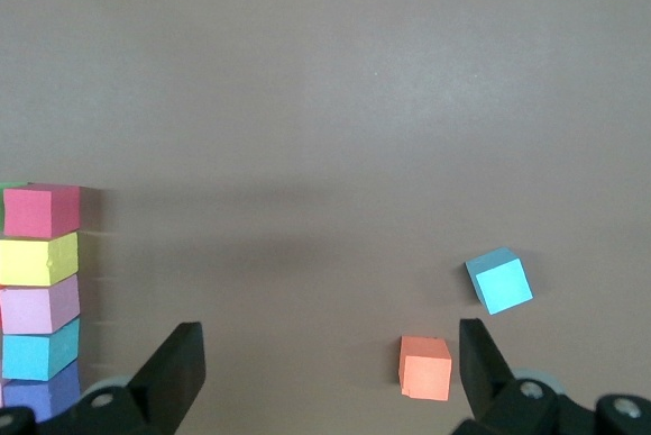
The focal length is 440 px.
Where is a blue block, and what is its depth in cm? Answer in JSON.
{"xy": [497, 274], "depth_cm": 56.9}
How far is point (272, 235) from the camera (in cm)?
61.1
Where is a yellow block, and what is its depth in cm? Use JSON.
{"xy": [38, 263], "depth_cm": 55.0}
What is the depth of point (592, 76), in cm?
59.7
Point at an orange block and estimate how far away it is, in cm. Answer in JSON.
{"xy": [424, 359], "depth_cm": 57.8}
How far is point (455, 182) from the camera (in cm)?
60.8
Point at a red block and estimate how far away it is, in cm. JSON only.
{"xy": [40, 210], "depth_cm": 54.4}
